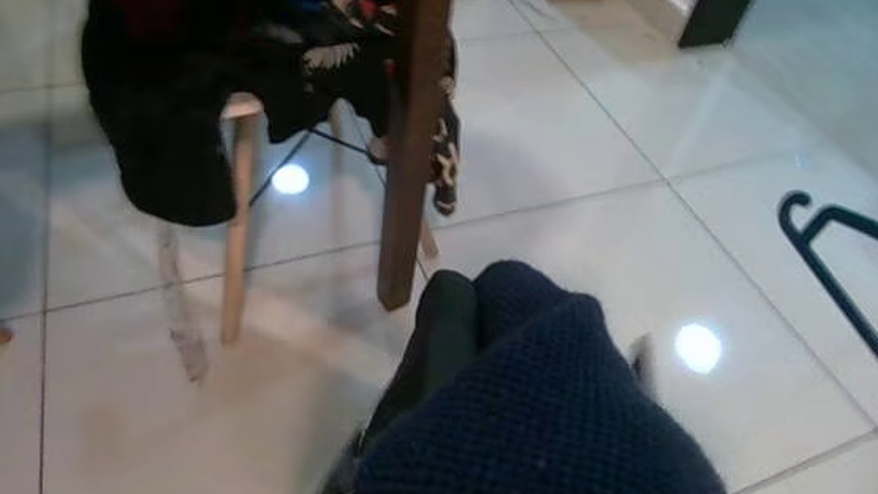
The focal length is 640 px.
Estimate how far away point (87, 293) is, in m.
0.911
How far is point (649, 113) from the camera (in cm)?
135.9
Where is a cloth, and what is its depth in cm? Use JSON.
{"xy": [276, 11], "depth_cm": 64.0}
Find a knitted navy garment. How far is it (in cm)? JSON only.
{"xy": [540, 475], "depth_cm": 7.3}
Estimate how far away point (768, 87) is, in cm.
148.6
